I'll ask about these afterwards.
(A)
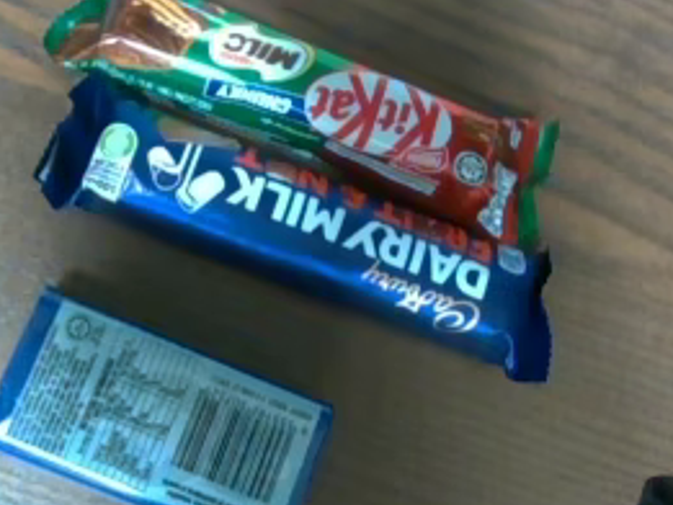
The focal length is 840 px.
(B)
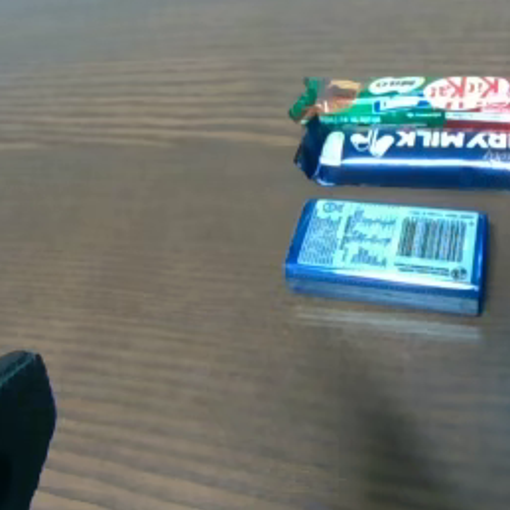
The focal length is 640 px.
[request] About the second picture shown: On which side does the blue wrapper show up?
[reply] right
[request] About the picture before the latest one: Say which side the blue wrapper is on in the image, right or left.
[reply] left
